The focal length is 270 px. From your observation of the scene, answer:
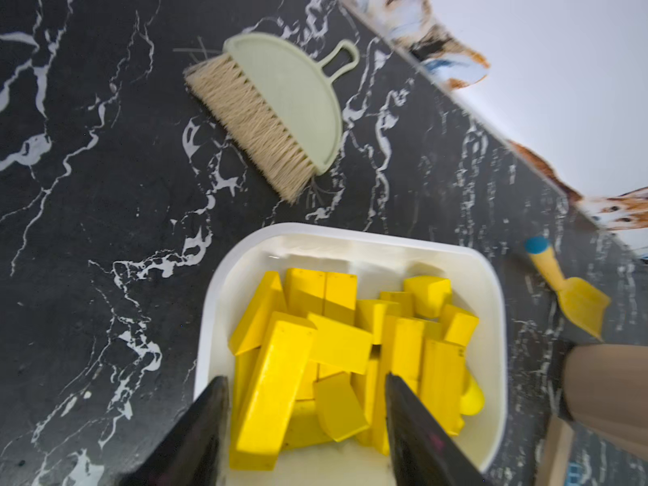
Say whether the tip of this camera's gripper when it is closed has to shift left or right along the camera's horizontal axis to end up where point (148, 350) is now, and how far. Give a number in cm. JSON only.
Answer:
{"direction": "left", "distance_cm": 11.0}

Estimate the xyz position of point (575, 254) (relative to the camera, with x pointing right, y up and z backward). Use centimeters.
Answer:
(39.4, -1.7, -45.2)

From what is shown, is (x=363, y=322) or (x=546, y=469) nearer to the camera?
(x=363, y=322)

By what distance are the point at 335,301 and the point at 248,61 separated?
193 millimetres

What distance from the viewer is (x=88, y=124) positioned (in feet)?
0.543

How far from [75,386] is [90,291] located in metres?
0.053

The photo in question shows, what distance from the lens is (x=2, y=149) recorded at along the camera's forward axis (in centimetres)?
14.6

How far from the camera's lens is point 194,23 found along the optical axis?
0.201 metres

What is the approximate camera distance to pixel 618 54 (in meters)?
0.284

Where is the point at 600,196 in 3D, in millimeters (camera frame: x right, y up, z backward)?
(455, 73, -475)

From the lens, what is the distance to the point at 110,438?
0.162m

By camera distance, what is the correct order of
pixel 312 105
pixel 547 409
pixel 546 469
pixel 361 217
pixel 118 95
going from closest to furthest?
pixel 118 95
pixel 312 105
pixel 361 217
pixel 546 469
pixel 547 409

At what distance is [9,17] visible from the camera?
0.492 feet

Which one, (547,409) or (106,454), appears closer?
(106,454)

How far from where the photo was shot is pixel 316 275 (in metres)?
0.217

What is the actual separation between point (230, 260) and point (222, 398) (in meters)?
0.074

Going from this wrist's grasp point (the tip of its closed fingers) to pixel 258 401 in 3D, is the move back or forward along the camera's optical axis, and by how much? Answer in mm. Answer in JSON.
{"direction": "forward", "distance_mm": 70}

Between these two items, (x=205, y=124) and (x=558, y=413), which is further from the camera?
(x=558, y=413)

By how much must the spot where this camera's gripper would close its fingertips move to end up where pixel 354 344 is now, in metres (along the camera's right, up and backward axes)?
(0.028, -0.024, -0.116)

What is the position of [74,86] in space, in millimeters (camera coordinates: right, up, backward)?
(-160, 94, -163)

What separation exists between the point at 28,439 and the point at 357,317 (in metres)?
0.217

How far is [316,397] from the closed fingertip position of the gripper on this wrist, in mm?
126

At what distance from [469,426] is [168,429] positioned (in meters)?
0.237

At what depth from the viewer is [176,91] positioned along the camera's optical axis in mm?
192

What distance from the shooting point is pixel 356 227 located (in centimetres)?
25.8

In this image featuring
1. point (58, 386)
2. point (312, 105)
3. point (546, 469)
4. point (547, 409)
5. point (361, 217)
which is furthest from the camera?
point (547, 409)

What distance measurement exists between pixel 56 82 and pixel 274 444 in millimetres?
253
